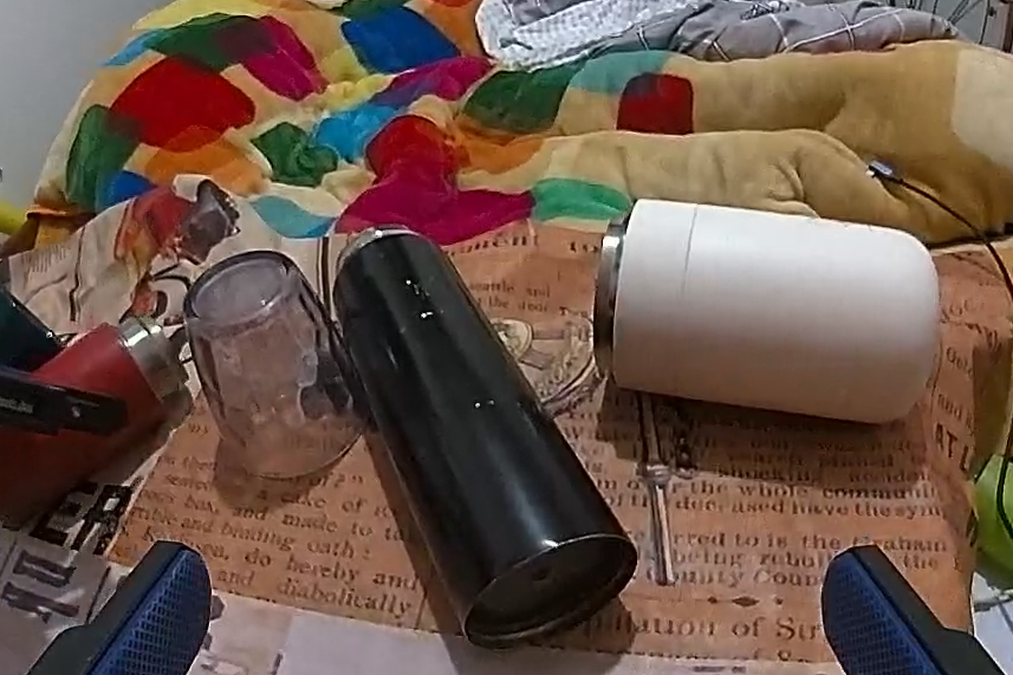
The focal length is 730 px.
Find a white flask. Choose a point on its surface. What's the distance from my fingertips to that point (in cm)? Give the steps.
Where the fingertips would meet: at (515, 551), depth ~ 12.9 cm
White flask: at (768, 306), depth ~ 26.3 cm
Ahead = object depth - fingertip depth = 26.3 - 12.9 = 13.4 cm
Right of the fingertips ~ 9.7 cm
Down from the fingertips ~ -5.3 cm
Distance = sqrt(ahead**2 + right**2 + down**2) = sqrt(13.4**2 + 9.7**2 + (-5.3)**2) = 17.4 cm
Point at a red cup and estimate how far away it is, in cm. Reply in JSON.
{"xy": [109, 365], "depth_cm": 32.9}
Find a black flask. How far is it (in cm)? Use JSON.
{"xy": [474, 429], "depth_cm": 24.9}
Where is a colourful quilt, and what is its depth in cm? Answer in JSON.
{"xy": [414, 110], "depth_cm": 76.7}
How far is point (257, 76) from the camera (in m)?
0.804
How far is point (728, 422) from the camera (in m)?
0.311
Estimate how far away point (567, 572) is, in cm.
22.4
